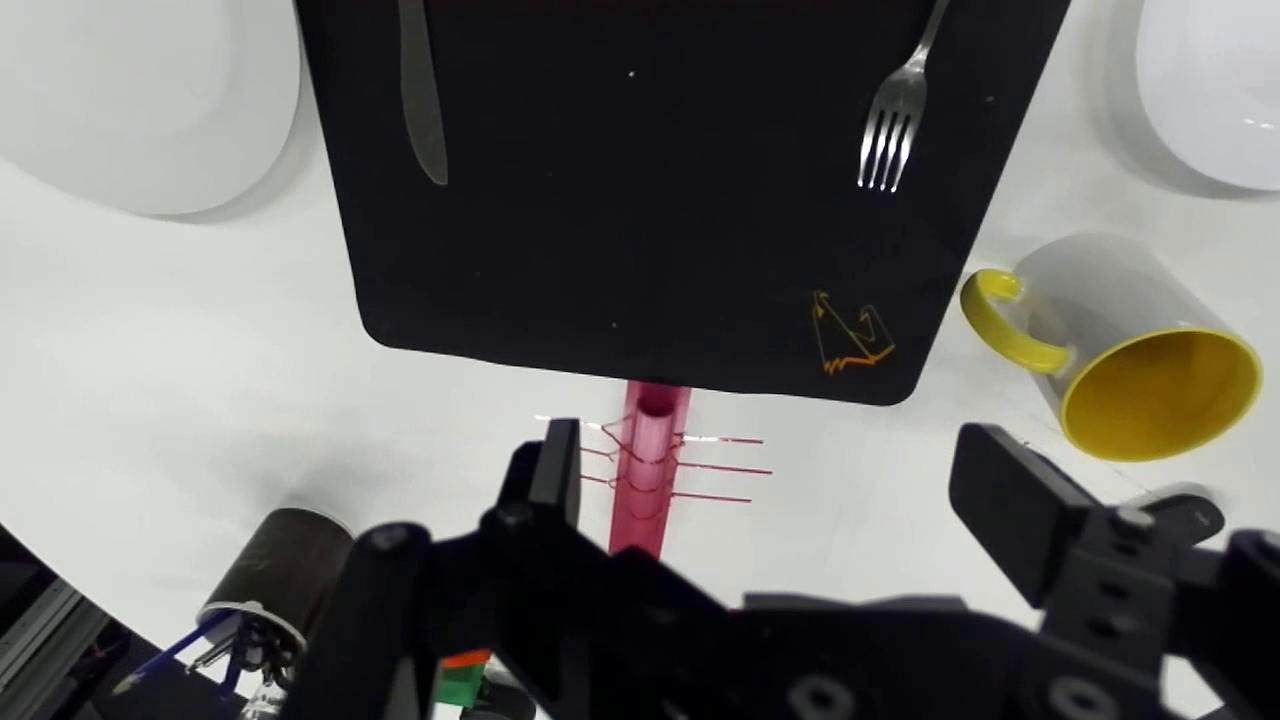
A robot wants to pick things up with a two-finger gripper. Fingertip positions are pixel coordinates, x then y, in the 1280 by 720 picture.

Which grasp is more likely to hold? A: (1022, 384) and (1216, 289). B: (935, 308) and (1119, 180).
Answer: A

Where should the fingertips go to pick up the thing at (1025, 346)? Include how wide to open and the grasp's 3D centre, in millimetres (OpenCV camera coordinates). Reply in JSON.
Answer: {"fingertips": [[1026, 394], [1210, 289]], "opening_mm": 90, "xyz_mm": [238, -6, 338]}

